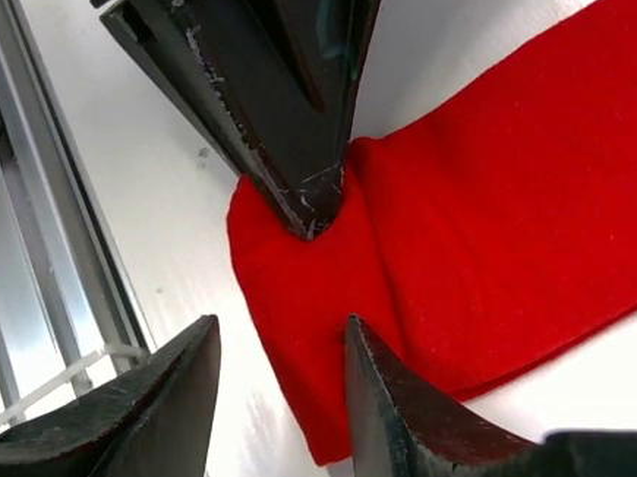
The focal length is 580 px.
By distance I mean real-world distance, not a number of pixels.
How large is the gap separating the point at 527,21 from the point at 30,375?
8.00 inches

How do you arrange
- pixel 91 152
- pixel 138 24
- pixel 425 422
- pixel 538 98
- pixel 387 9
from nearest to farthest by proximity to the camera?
pixel 425 422 → pixel 138 24 → pixel 538 98 → pixel 387 9 → pixel 91 152

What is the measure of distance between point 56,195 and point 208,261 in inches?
2.95

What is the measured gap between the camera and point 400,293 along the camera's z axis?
6.45 inches

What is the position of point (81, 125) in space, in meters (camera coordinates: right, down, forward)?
(-0.095, -0.045, 0.228)

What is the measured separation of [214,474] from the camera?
17.1cm

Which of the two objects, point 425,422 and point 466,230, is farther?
point 466,230

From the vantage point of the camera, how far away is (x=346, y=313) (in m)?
0.161

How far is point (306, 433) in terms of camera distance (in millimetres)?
159

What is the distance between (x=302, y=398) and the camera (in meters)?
0.159

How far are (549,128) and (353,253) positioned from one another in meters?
0.067

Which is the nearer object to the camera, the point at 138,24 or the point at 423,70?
the point at 138,24

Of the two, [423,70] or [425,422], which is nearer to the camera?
[425,422]

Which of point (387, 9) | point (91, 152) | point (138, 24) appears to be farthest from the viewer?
point (91, 152)

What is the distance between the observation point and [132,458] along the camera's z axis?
0.247 feet

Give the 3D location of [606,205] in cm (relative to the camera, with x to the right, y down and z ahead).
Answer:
(7.7, -0.9, 15.7)

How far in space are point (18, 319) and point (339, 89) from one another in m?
0.146

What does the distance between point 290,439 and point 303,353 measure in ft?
0.093

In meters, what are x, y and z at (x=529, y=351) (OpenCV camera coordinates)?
(0.056, 0.030, 0.152)

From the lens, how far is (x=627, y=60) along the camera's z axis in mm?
165

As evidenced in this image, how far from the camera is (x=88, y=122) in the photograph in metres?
0.227

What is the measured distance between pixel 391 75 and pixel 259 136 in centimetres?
6.3

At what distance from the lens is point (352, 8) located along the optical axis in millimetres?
149
